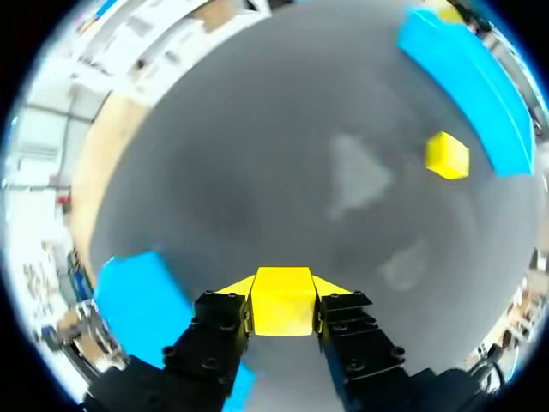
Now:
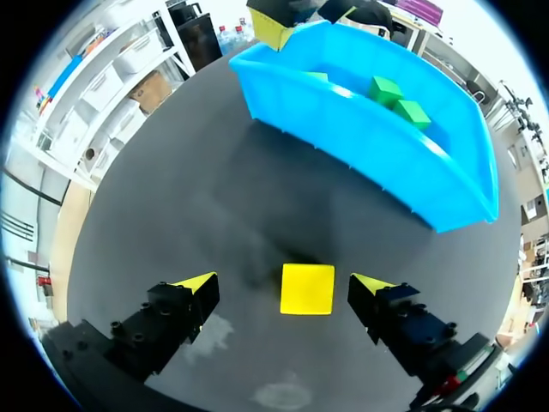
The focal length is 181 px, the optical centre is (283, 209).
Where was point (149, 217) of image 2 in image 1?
[314, 76]
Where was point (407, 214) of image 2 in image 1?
[484, 154]
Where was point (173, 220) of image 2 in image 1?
[347, 84]
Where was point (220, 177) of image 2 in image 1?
[388, 73]
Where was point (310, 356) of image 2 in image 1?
[436, 224]
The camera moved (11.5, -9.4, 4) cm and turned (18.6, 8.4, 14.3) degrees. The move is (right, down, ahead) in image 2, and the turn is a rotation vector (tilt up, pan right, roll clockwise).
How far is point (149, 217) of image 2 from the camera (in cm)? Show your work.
In image 1: (314, 76)
Lens distortion: too large to triangulate
Depth by eye ~ 14.7 cm
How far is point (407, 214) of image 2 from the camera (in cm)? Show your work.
In image 1: (484, 154)
Lens distortion: too large to triangulate
Depth by eye ~ 13.5 cm
